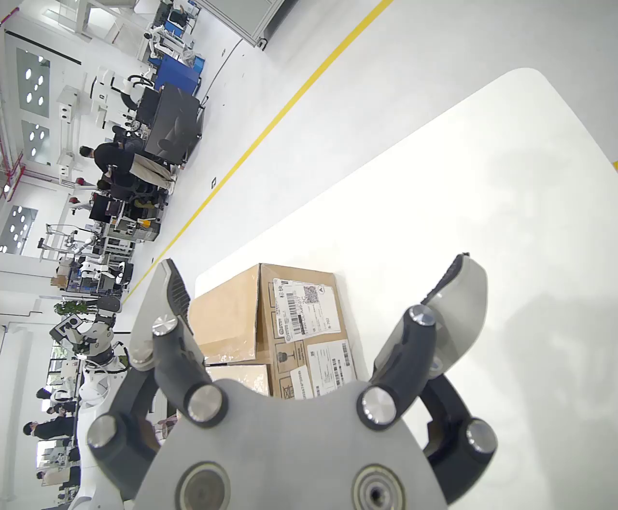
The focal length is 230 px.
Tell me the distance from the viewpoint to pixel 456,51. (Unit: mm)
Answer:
917 mm from the camera.
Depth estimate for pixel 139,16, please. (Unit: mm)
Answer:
Pixel 139,16 sits about 4233 mm away.
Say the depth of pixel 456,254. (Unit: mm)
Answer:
I'd say 281 mm.
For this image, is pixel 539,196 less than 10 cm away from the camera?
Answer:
nope
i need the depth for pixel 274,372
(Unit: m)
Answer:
Maybe 0.262 m.
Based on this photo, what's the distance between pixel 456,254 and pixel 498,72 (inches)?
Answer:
Estimated: 39.4 in.
